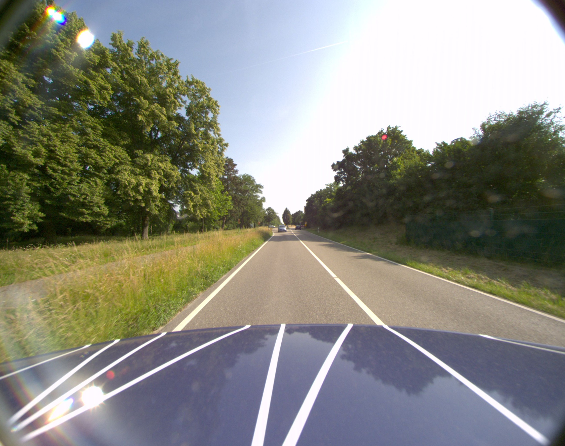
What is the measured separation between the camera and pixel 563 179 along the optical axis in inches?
402

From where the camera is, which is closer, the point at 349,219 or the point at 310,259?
the point at 310,259

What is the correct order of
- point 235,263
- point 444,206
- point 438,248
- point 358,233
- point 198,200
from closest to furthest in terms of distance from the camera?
point 235,263 < point 438,248 < point 444,206 < point 198,200 < point 358,233

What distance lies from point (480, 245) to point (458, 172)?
326 inches

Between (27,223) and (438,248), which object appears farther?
(27,223)

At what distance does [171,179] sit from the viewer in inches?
693

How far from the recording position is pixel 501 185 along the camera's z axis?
1187cm

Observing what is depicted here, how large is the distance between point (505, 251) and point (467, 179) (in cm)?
830

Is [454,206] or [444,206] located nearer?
[454,206]

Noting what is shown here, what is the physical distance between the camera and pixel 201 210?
1980 cm

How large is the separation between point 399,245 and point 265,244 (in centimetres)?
965

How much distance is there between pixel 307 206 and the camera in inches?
2699

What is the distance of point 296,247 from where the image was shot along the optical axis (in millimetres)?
13720

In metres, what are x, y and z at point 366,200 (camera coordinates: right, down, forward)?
(9.08, -2.66, 21.82)

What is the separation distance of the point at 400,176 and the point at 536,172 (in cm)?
780

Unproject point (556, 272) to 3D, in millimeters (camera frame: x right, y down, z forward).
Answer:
(7457, 1279, 5414)

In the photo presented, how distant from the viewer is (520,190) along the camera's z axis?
36.9 feet

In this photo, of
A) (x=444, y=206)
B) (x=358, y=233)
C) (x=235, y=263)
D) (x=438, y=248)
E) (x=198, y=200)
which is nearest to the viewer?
(x=235, y=263)

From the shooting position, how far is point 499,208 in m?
11.4

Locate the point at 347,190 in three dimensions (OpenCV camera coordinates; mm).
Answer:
(9548, -5168, 29668)

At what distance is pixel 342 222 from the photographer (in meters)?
34.9

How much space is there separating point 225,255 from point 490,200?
16.6 metres

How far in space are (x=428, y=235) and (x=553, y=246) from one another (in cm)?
490
